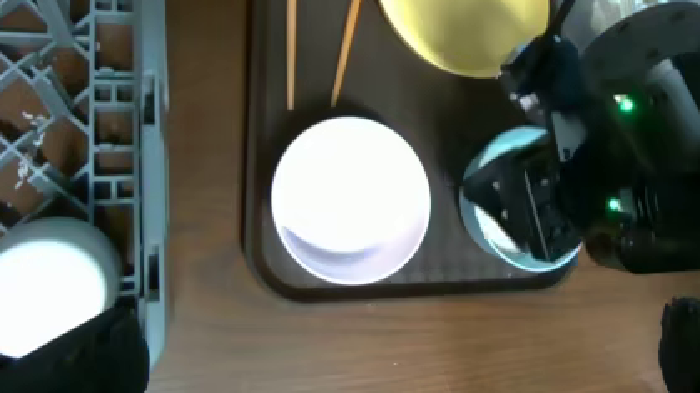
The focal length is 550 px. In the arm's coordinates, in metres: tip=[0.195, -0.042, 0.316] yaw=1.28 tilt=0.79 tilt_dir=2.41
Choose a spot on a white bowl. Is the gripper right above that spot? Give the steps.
White bowl: at (351, 194)
Where the gripper would land: (210, 285)
Offset right in the image ≈ 0.099 m
Offset up in the image ≈ 0.070 m
Image right, in the arm's axes = (cos(yaw), sin(yaw)) = (cos(1.28), sin(1.28)) = (0.287, 0.958)
Image up, in the arm's axes = (-sin(yaw), cos(yaw)) = (-0.958, 0.287)
Move = offset right × image right + offset up × image up = 0.099 × (0.287, 0.958) + 0.070 × (-0.958, 0.287) = (-0.039, 0.115) m
Goal = tip + move = (0.195, -0.042) + (-0.039, 0.115) = (0.156, 0.073) m
Length of the move = √((-0.039)² + 0.115²) = 0.121 m
Lined up (within 0.02 m)? 0.121 ≥ 0.02, so no
